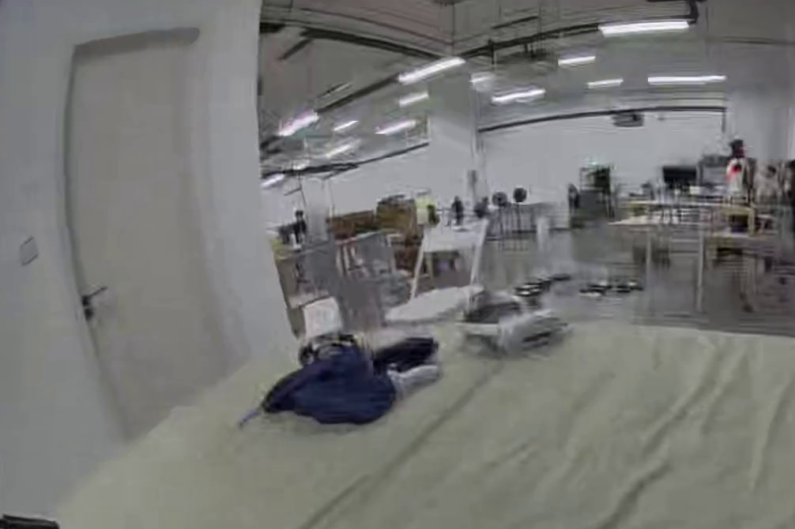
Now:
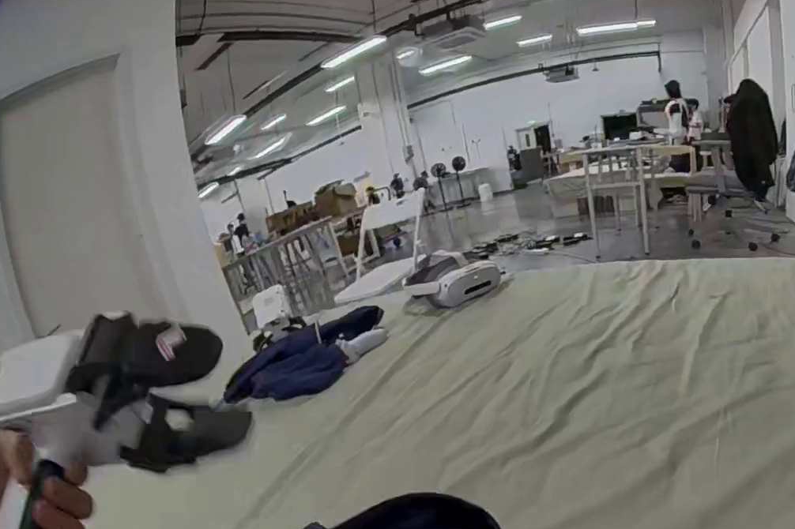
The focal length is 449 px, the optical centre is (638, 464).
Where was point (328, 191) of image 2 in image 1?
[391, 204]
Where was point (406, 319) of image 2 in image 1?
[461, 358]
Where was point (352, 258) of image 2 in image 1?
[406, 274]
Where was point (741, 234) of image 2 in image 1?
[794, 304]
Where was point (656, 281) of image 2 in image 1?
[721, 357]
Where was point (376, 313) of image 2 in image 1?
[431, 346]
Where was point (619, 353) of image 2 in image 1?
[686, 437]
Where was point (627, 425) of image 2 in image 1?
[696, 524]
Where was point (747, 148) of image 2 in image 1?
out of view
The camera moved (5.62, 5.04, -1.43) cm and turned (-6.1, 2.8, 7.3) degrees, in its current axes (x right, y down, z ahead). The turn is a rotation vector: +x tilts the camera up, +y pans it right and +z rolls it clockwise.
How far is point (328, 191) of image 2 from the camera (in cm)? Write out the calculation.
Match in image 1: (391, 204)
Lens distortion: too large to triangulate
Depth by eye ≈ 369.6 cm
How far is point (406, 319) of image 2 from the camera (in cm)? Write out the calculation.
Match in image 1: (461, 358)
Lens distortion: too large to triangulate
Depth by eye ≈ 92.2 cm
